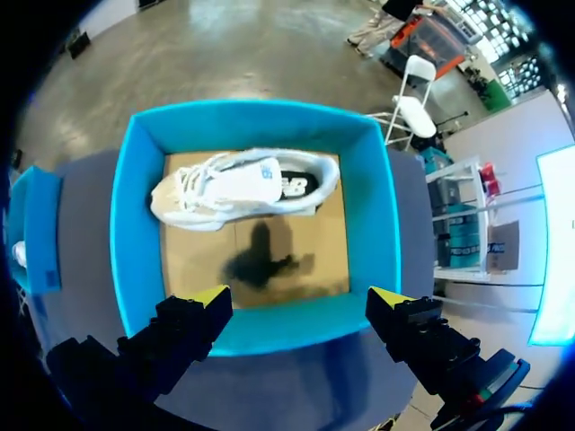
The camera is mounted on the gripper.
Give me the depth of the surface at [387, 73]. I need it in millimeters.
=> 1753 mm
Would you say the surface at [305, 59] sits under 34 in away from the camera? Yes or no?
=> no
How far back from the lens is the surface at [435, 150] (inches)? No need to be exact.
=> 61 in
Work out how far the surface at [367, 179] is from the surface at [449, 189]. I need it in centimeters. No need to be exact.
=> 142 cm
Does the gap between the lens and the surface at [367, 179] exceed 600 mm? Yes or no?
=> no
